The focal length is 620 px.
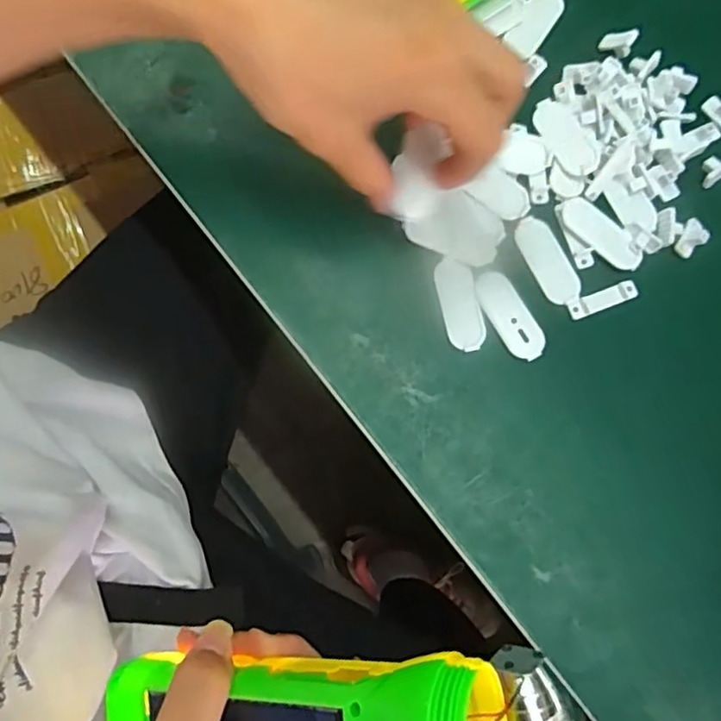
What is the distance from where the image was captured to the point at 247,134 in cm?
34.0

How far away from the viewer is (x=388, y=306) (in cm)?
32.2

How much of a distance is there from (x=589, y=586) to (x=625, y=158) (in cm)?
21.9

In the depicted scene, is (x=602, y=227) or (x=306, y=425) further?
(x=306, y=425)

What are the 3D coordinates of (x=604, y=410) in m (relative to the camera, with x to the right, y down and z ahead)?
(0.124, 0.026, 0.317)

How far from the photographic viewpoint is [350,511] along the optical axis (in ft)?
3.38

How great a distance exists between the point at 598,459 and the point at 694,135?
0.18 m

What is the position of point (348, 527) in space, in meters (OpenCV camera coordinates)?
(-0.019, 0.275, 1.029)

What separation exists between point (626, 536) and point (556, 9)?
290mm

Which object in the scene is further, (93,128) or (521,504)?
(93,128)

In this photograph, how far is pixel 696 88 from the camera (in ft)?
1.12

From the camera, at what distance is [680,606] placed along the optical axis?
306 mm

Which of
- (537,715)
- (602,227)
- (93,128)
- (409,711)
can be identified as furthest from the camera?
(93,128)

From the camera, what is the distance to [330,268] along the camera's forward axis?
0.33 metres

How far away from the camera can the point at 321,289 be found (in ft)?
1.06

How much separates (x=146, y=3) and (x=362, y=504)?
88.8 cm

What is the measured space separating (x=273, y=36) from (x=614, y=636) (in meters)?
0.30

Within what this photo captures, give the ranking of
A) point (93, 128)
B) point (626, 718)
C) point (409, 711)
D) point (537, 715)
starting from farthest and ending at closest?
point (93, 128) → point (626, 718) → point (537, 715) → point (409, 711)

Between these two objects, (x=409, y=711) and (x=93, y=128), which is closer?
(x=409, y=711)

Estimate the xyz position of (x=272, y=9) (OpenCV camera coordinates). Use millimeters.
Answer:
(-30, -122, 216)

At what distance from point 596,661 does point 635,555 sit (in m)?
0.05

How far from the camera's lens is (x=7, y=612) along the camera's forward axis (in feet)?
0.95

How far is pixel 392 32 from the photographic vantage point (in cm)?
21.9
